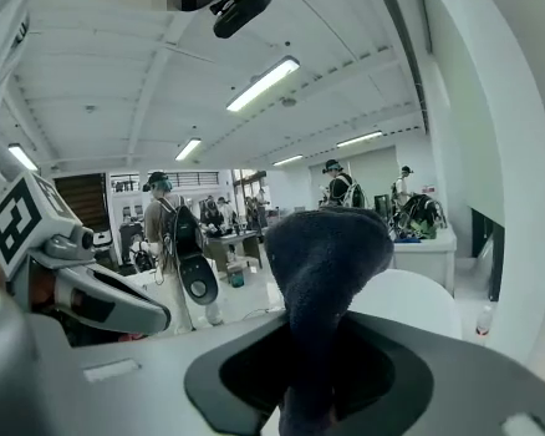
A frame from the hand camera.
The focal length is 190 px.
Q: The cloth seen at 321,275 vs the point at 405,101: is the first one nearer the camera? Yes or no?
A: yes
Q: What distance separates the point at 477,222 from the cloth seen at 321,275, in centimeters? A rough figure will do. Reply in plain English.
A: The actual distance between the point at 477,222 and the cloth seen at 321,275 is close to 191 cm.
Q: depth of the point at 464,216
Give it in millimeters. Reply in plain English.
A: The point at 464,216 lies at roughly 1117 mm from the camera.
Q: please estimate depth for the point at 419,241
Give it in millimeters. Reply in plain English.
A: Looking through the camera, the point at 419,241 is about 1012 mm away.
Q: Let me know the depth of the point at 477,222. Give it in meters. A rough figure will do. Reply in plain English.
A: The camera sees the point at 477,222 at a depth of 1.00 m.
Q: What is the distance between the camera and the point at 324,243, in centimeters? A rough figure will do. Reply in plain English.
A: The camera is separated from the point at 324,243 by 9 cm.
